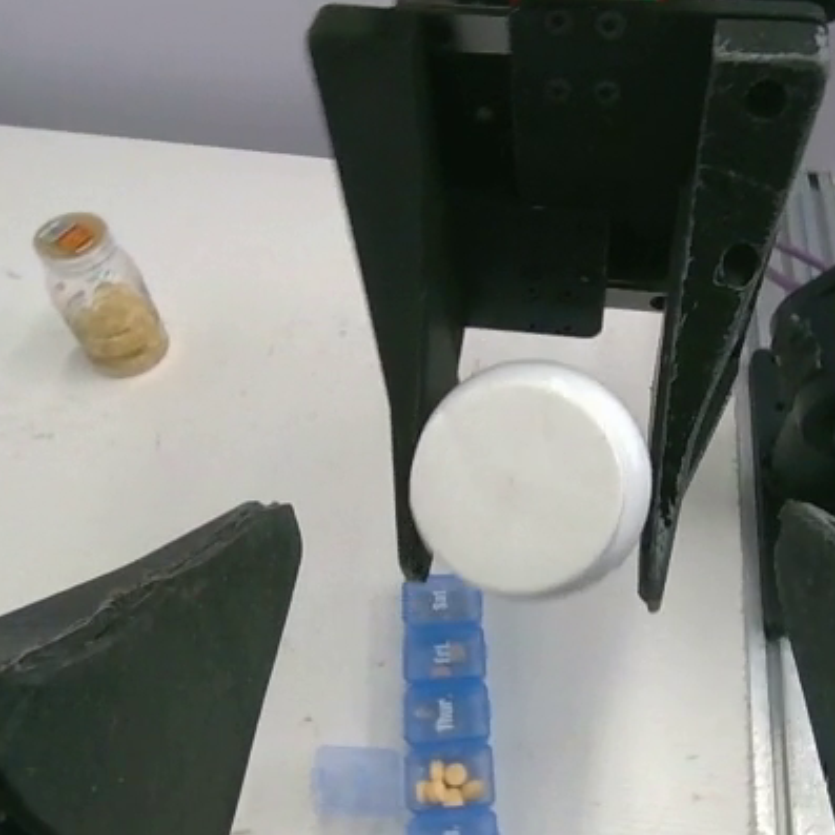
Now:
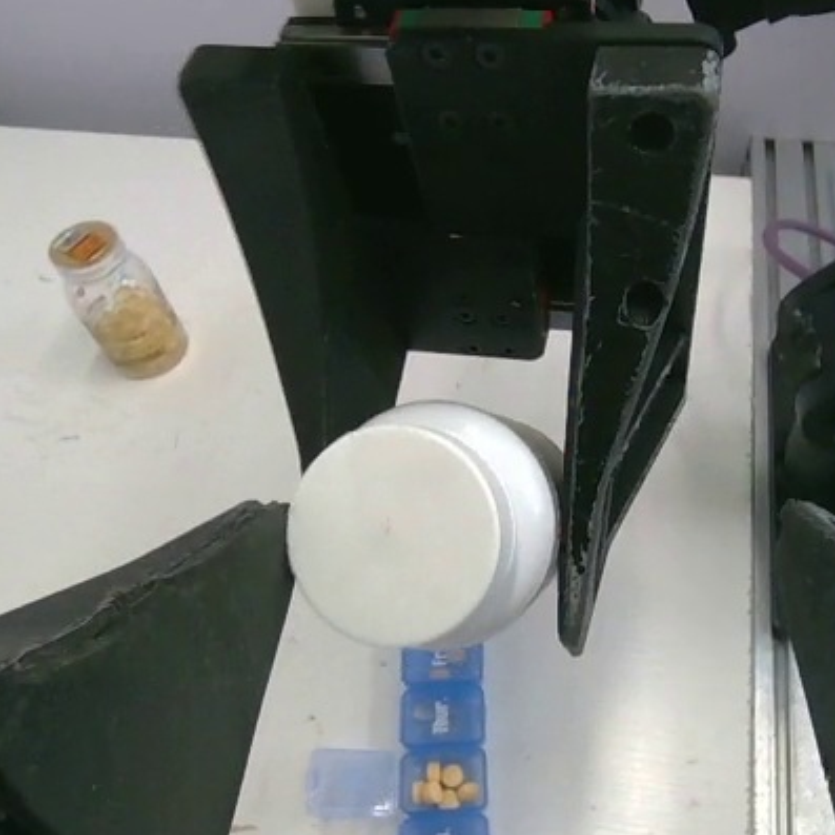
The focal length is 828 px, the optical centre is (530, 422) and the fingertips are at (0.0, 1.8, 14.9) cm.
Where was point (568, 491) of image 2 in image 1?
[659, 447]
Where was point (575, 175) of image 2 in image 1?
[677, 143]
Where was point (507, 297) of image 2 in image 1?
[576, 272]
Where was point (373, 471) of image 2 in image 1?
[498, 425]
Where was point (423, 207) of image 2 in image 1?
[514, 177]
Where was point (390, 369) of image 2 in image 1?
[457, 342]
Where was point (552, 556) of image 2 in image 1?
[647, 510]
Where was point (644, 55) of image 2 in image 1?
[761, 27]
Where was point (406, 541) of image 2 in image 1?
[531, 493]
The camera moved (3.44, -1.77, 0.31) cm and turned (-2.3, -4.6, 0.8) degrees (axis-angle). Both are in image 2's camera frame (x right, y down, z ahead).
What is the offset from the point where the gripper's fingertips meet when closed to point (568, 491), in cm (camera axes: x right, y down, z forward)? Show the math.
Same point in image 1: (659, 447)
Lens distortion: small
Corrected for the turn = (659, 447) rotated by (2.3, 4.6, -0.8) degrees = (728, 412)
Disparity in x = 728 - 568 = 160 px
Pixels from centre = 728 - 530 = 198 px
Depth = (focal length * move right - pixels from centre * move ahead) / disparity = (828 * 3.44 - 198 * 0.31) / 160 = (2848.32 - 61.38) / 160 = 2786.94 / 160 = 17.4 cm
Right of the camera = (x - centre x) * depth / focal length = (568 - 530) * 17.4 / 828 = 0.8 cm
Down from the camera = (y - centre y) * depth / focal length = (491 - 422) * 17.4 / 828 = 1.4 cm
Offset = (right, down, depth) - fingertips = (0.8, 1.4, 17.4) - (0.0, 1.8, 14.9) = (0.8, -0.4, 2.5) cm
Would the fingertips close on that exact spot? no
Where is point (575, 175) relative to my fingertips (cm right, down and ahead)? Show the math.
Same point in image 1: (677, 143)
Lens distortion: small
Corrected for the turn = (677, 143) rotated by (2.3, 4.6, -0.8) degrees = (745, 98)
Disparity in x = 745 - 575 = 170 px
Pixels from centre = 745 - 530 = 215 px
Depth = (focal length * move right - pixels from centre * move ahead) / disparity = (828 * 3.44 - 215 * 0.31) / 170 = (2848.32 - 66.65) / 170 = 2781.67 / 170 = 16.4 cm
Right of the camera = (x - centre x) * depth / focal length = (575 - 530) * 16.4 / 828 = 0.9 cm
Down from the camera = (y - centre y) * depth / focal length = (175 - 422) * 16.4 / 828 = -4.9 cm
Offset = (right, down, depth) - fingertips = (0.9, -4.9, 16.4) - (0.0, 1.8, 14.9) = (0.9, -6.7, 1.5) cm
Would the fingertips close on that exact spot? no
